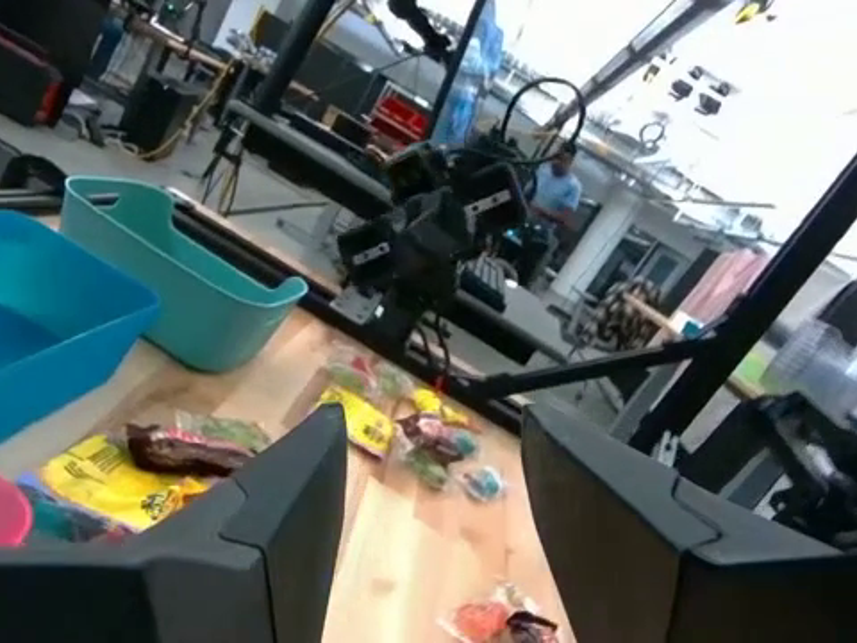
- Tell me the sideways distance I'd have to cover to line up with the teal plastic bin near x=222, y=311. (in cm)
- left by 13.5 centimeters
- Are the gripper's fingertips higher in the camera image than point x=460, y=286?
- no
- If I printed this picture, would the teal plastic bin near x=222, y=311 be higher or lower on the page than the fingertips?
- higher
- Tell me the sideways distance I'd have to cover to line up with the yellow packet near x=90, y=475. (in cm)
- left by 16.7 centimeters
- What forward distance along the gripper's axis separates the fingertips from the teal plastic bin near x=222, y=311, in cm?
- 32.3 centimeters
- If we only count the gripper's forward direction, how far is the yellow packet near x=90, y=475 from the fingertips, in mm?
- 163 millimeters
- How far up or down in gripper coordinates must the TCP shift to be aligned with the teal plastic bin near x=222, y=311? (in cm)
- down by 8.5 centimeters
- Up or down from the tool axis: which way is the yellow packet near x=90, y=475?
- down
